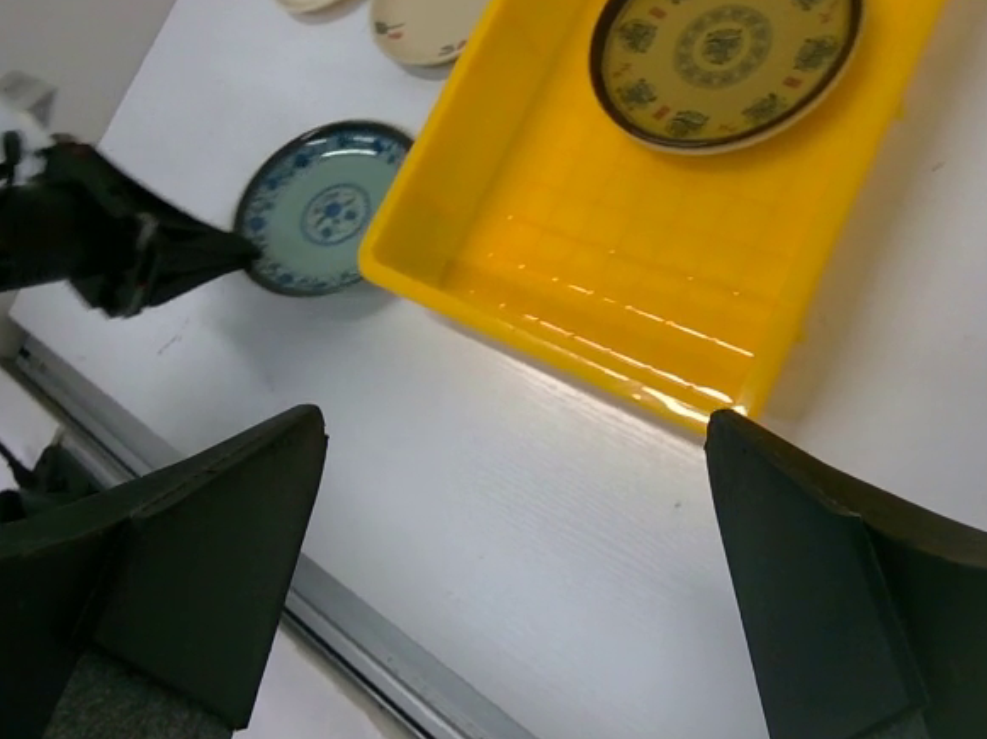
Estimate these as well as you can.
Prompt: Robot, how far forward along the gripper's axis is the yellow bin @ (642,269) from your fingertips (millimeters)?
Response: 192 millimeters

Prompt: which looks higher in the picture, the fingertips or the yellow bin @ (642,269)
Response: The yellow bin @ (642,269)

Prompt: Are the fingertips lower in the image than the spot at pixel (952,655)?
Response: No

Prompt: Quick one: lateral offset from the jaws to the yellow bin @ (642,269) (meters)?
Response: Right: 0.064 meters

